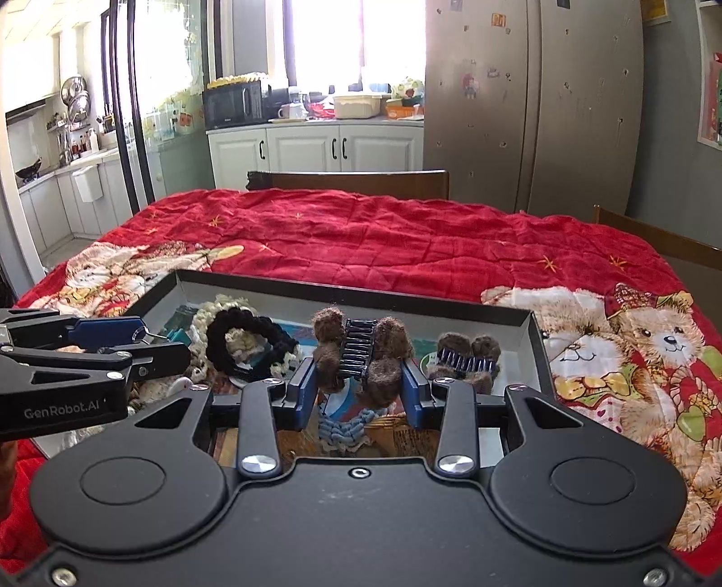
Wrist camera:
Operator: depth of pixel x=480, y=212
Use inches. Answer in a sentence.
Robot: Pixel x=480, y=212 appears at a camera distance of 18.7 in.
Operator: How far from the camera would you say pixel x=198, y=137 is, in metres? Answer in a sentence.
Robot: Pixel x=198, y=137 is at a depth of 1.904 m.
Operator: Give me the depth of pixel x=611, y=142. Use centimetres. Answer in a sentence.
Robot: From the lens, pixel x=611, y=142 is about 95.2 cm away.
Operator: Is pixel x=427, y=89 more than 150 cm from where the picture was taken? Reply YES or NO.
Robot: NO
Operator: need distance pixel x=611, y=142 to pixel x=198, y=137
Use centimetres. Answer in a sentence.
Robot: distance from pixel x=611, y=142 to pixel x=198, y=137 is roughly 230.9 cm
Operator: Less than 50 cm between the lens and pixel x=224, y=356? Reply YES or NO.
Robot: YES
